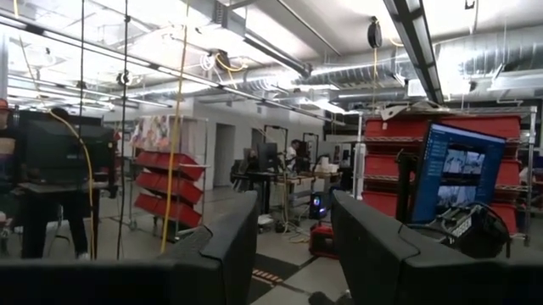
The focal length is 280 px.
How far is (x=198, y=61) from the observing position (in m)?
5.00

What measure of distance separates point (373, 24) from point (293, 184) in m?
2.66

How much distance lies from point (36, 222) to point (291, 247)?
264.4 centimetres

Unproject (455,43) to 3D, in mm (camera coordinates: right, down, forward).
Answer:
(2366, -1457, 3544)

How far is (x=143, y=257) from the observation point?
3087 millimetres

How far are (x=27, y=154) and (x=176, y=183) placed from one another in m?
1.60

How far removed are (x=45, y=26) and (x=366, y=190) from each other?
342.1 cm

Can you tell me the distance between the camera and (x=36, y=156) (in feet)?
6.67

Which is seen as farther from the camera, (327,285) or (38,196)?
(327,285)

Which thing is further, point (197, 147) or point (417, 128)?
point (197, 147)

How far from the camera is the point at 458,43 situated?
353.2cm

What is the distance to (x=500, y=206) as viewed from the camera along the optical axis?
1.98m

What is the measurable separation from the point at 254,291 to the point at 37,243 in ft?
6.22

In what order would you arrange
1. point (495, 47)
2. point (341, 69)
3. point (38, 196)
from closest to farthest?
point (38, 196), point (495, 47), point (341, 69)

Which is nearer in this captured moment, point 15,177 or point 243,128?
point 15,177

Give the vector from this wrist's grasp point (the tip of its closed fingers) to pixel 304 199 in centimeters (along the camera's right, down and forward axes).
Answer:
(56.1, 81.1, 504.6)

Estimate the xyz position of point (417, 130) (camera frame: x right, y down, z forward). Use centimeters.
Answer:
(113.1, -19.2, 215.8)

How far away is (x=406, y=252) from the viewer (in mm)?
61

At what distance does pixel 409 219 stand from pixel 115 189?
92.00 inches

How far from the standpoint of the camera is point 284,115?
5978mm

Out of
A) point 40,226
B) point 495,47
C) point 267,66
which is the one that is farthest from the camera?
point 267,66

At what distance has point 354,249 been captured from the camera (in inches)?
3.31

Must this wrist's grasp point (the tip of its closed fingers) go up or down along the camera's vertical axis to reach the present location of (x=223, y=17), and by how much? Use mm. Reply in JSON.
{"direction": "up", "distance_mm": 1611}

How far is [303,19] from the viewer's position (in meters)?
3.62

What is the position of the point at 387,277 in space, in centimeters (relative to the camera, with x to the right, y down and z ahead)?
(2.7, 3.0, 6.6)

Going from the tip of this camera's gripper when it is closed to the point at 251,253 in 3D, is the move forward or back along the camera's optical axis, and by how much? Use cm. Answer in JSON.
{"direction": "back", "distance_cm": 2.2}

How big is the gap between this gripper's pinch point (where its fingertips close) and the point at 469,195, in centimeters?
148.2
